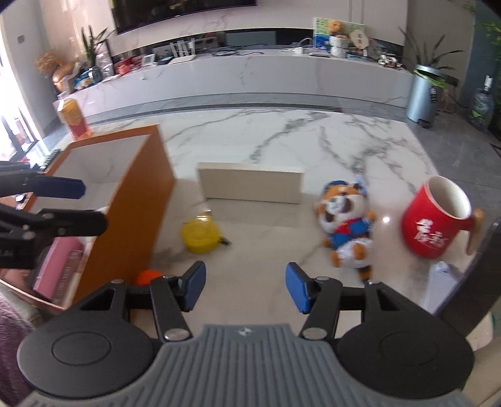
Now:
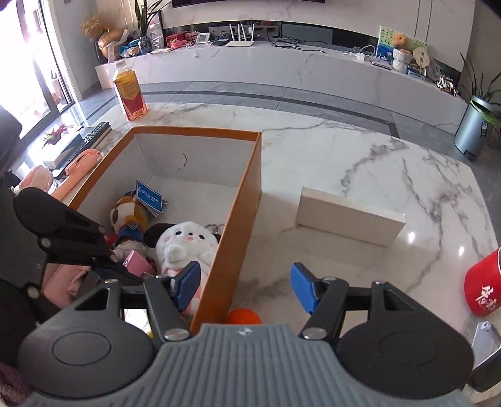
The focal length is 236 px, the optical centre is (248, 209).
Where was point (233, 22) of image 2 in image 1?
[175, 40]
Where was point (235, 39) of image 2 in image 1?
[178, 56]
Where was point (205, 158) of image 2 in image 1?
[125, 158]
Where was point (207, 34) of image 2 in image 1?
[152, 56]
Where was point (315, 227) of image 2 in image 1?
[221, 197]
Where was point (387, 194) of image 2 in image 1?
[300, 158]
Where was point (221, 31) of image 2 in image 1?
[165, 50]
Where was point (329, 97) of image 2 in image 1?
[273, 95]
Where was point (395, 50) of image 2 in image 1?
[331, 37]
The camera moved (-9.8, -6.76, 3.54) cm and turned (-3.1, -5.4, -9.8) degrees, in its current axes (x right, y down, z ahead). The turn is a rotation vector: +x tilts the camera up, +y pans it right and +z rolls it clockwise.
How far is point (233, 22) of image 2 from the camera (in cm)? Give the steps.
Match in image 1: (175, 40)
Lens distortion: too large to triangulate
Estimated depth ≈ 141.1 cm
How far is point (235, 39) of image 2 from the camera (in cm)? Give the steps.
Match in image 1: (178, 56)
Lens distortion: too large to triangulate
Estimated depth ≈ 148.1 cm
